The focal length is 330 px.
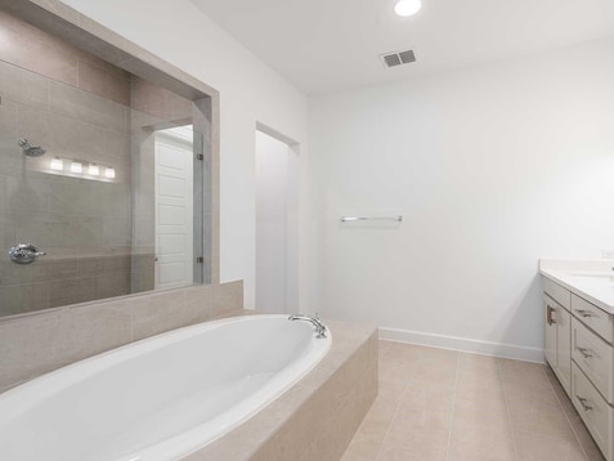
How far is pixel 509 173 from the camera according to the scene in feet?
8.33

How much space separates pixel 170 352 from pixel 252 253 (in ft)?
3.40

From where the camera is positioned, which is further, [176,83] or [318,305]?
[318,305]

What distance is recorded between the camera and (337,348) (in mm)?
1600

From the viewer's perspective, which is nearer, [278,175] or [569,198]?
[569,198]

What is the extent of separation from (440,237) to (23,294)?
275cm

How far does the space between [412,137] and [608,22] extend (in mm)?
1388

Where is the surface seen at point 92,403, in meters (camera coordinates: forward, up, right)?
(1.25, -0.66, -0.82)

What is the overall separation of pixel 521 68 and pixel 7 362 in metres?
3.51

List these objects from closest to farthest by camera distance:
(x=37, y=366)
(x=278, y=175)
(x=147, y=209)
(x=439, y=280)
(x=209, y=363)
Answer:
(x=37, y=366) → (x=209, y=363) → (x=147, y=209) → (x=439, y=280) → (x=278, y=175)

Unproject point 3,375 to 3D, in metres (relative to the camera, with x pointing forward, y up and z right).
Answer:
(1.19, -0.52, -1.09)

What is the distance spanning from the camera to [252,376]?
190 centimetres

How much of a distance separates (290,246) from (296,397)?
2.09 meters

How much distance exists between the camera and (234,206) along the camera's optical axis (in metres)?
2.32

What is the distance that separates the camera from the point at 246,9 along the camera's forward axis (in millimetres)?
2021

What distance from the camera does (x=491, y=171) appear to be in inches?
102

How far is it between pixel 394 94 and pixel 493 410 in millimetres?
2525

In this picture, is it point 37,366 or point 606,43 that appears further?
point 606,43

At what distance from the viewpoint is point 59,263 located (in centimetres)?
179

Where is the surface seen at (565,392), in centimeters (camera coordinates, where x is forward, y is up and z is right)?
(192, -97, 155)

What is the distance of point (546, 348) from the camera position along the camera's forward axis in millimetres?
2301

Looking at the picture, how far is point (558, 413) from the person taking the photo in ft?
5.80

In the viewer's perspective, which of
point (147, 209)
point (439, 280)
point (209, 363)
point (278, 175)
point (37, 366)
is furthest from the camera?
point (278, 175)
